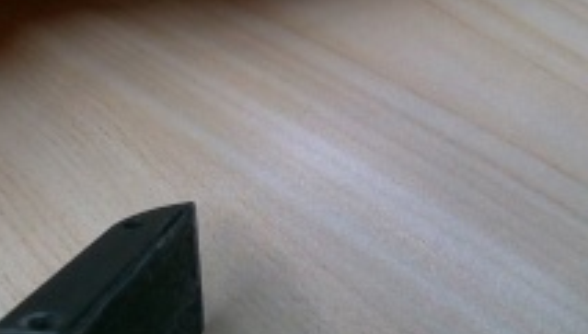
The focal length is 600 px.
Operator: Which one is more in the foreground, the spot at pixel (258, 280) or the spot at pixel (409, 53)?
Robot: The spot at pixel (258, 280).
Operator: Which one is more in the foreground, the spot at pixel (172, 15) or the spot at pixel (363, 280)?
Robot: The spot at pixel (363, 280).
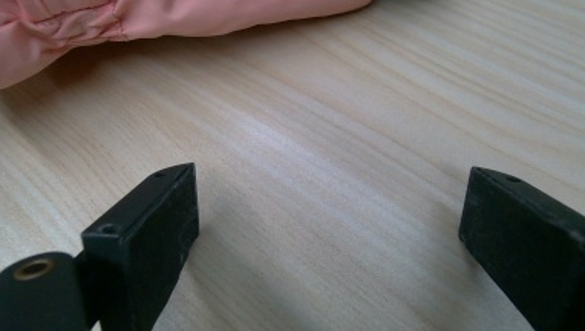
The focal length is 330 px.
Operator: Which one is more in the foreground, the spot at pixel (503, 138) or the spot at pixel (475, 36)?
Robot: The spot at pixel (503, 138).
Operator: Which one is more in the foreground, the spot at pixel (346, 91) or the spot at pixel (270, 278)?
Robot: The spot at pixel (270, 278).
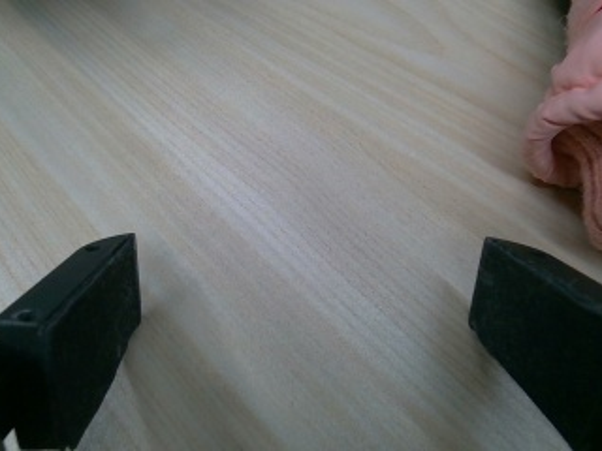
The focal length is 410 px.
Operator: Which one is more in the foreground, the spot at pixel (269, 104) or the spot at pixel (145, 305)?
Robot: The spot at pixel (145, 305).
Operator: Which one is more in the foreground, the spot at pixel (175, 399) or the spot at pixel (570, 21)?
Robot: The spot at pixel (175, 399).
